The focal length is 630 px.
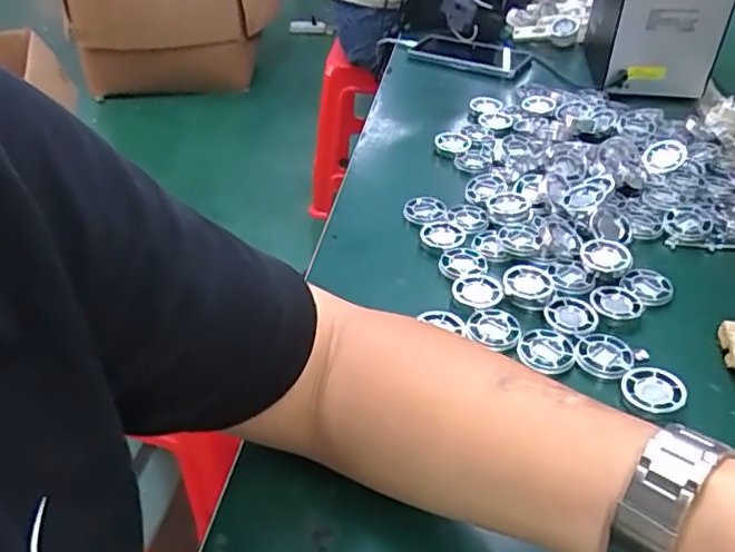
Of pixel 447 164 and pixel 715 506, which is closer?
pixel 715 506

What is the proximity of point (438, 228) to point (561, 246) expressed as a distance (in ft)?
0.347

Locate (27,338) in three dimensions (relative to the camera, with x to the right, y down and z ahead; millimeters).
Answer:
(-118, 22, 219)

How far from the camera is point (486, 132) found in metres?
0.701

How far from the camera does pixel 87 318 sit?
9.32 inches

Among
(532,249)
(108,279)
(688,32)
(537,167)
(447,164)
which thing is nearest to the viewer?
(108,279)

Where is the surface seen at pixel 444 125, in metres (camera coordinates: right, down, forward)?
(0.095, -0.185, 0.778)

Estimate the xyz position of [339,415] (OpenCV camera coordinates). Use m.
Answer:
(-0.015, 0.072, 0.327)

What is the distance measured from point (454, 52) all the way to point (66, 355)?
2.676 feet

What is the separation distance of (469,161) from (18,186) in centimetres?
51.5

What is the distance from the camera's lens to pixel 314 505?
37.1 centimetres

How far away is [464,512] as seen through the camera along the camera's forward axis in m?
0.288

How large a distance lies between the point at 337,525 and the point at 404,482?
7.4 centimetres

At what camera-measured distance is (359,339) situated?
1.084 feet

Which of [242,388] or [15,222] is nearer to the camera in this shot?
[15,222]

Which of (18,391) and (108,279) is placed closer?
(18,391)

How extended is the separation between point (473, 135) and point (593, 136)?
12.8 centimetres

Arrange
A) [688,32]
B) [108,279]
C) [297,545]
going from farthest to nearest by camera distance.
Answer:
[688,32] → [297,545] → [108,279]

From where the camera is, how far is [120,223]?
25.2 cm

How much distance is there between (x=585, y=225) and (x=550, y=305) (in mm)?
117

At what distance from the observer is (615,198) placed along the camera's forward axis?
59.6cm

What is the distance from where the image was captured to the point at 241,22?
237.5 centimetres

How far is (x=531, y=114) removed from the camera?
74.1cm
